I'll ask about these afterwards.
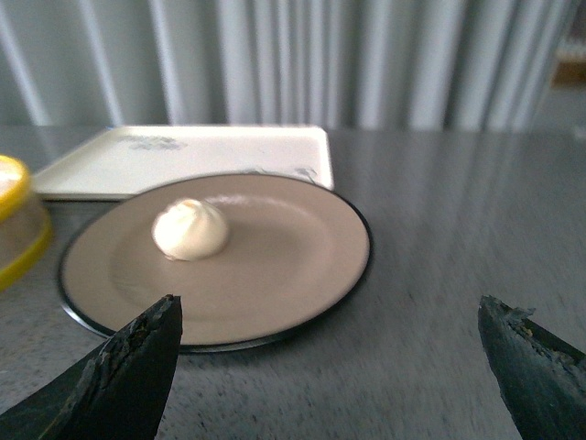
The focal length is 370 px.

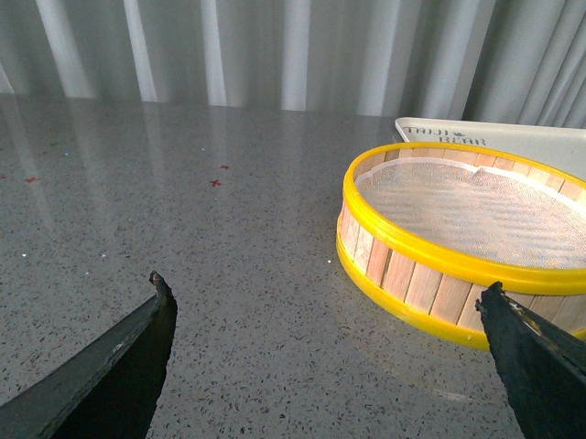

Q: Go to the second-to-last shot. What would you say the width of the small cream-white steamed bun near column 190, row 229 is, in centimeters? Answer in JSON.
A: {"estimate_cm": 5.6}
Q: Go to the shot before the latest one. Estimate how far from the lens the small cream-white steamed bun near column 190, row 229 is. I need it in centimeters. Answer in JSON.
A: {"estimate_cm": 27.4}
